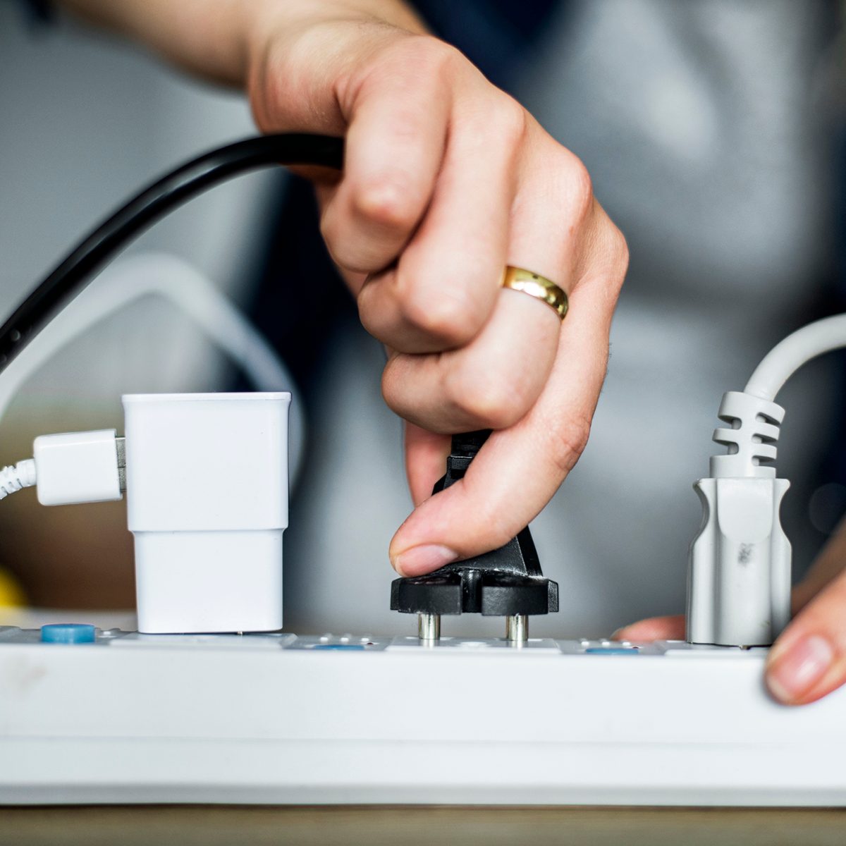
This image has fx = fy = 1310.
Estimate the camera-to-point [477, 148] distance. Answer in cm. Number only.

28.0

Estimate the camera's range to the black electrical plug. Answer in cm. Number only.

29.3

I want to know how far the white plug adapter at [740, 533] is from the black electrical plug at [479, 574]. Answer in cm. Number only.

5.8

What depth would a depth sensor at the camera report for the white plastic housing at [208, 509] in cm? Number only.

28.4

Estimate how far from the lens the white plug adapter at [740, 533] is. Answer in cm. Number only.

28.5

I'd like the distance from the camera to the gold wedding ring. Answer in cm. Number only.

28.9

